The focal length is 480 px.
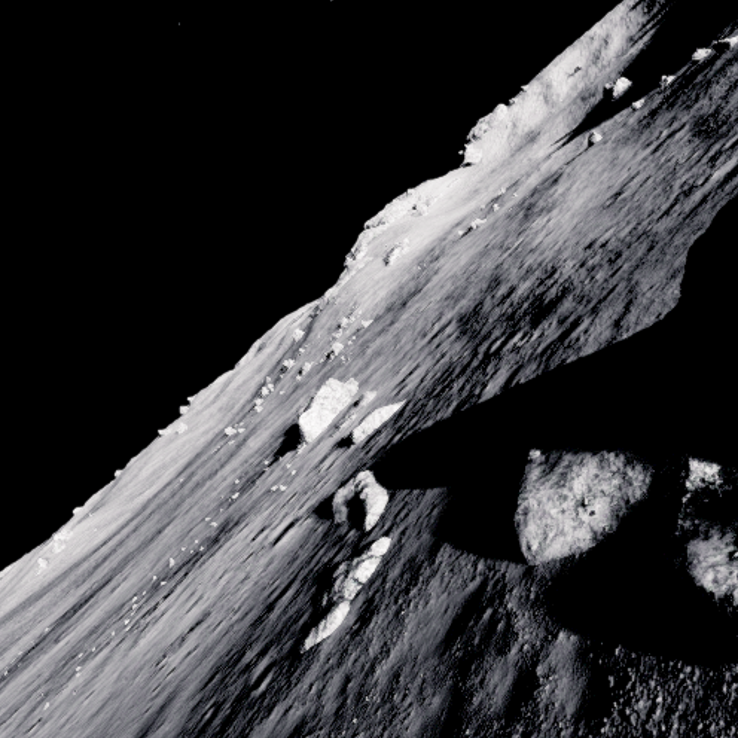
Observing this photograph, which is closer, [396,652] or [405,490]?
[396,652]

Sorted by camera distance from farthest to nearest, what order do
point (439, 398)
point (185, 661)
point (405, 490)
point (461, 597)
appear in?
point (439, 398)
point (185, 661)
point (405, 490)
point (461, 597)

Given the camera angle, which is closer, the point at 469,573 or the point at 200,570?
the point at 469,573

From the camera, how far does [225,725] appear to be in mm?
10544

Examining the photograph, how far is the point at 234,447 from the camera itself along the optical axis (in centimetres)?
6430

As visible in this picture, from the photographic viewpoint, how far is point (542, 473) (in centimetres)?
808

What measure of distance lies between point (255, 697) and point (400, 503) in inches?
219

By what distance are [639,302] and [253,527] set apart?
788 inches

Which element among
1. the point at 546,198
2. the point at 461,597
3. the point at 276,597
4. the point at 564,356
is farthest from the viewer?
the point at 546,198

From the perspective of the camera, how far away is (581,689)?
493cm

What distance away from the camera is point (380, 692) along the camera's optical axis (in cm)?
756

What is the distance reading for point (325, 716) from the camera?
26.7 ft

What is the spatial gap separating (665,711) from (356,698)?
5331 mm

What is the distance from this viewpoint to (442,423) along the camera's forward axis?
53.7ft

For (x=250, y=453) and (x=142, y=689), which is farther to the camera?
(x=250, y=453)

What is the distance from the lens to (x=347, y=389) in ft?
118

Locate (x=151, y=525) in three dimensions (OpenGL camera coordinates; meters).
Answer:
(-24.57, -17.88, -54.87)

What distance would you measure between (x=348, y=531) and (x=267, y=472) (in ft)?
68.3

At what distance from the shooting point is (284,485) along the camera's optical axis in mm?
26727

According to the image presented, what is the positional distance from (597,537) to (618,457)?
49.0 inches

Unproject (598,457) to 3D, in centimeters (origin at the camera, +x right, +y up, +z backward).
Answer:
(359, -139, -723)

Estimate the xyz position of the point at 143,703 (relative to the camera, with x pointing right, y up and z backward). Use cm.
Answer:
(-723, -1079, -1554)

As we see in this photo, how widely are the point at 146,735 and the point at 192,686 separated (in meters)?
1.57
